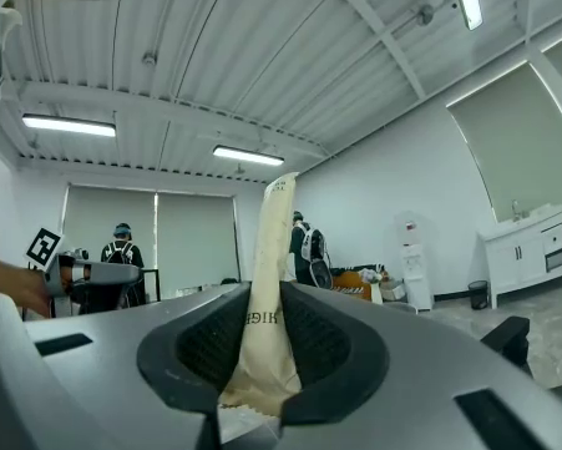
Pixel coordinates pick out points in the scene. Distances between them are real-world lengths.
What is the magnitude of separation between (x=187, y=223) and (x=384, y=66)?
4.344 meters

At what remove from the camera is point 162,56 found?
111.1 centimetres

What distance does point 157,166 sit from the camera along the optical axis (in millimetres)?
3086

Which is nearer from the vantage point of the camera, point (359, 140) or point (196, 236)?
point (359, 140)

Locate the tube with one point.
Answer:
[272, 269]

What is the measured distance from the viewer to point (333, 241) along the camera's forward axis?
3705 millimetres

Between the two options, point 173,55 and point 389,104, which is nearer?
point 173,55

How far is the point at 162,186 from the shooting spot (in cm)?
333.1

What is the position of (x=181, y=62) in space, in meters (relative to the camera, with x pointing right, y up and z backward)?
(-0.958, 1.540, -1.242)

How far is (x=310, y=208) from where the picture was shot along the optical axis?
4.070 m

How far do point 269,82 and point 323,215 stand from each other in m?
2.707

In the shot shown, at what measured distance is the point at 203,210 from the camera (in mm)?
4013

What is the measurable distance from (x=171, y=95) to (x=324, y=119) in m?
2.217

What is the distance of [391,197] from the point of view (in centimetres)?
278.7

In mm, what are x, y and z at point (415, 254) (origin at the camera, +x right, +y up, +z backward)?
(1800, -455, -2303)

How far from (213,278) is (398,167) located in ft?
13.451

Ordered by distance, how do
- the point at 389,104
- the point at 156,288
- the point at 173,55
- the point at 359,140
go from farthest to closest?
the point at 359,140 → the point at 156,288 → the point at 389,104 → the point at 173,55

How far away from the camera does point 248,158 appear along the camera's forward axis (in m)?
2.687
